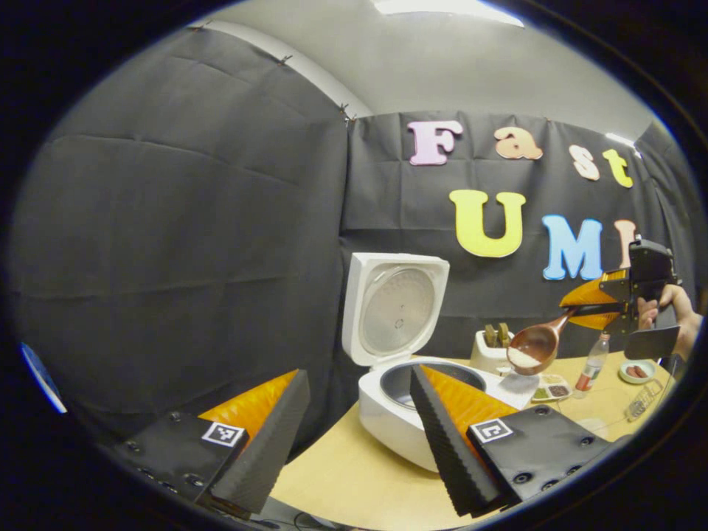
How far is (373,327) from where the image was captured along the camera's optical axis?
45.5cm

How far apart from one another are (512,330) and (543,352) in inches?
26.95

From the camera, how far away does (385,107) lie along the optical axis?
9.016 feet

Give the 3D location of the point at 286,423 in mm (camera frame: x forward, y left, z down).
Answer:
(92, 35, 92)

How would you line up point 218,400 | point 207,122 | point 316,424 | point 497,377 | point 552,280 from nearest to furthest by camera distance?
1. point 497,377
2. point 207,122
3. point 218,400
4. point 552,280
5. point 316,424

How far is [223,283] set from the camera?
25.25 inches

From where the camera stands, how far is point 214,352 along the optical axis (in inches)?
23.35

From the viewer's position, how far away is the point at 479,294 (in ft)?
2.942

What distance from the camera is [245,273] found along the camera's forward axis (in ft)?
2.347

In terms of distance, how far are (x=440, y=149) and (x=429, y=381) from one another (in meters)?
1.263

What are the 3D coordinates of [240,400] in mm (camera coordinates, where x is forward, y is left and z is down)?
(95, 61, 80)

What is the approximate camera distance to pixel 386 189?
3.690ft

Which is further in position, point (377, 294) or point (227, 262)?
point (227, 262)

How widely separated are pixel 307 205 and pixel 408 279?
2.214ft

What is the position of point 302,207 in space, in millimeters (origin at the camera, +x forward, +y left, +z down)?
(943, 215, -275)

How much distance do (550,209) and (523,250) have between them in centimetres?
27.8

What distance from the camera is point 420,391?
0.116m

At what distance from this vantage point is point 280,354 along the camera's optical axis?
82.3 cm

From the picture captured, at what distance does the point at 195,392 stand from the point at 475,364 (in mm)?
854

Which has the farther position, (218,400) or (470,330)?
(470,330)

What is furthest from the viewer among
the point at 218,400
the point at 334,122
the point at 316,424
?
the point at 334,122

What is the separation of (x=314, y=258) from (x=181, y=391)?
2.587 feet

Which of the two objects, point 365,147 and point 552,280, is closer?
point 552,280
